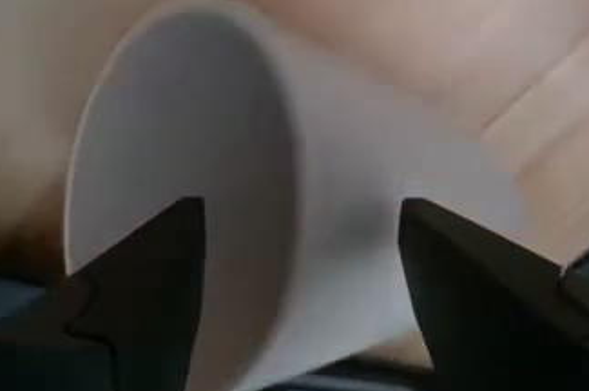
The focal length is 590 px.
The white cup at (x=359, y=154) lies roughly 2 cm from the fingertips.
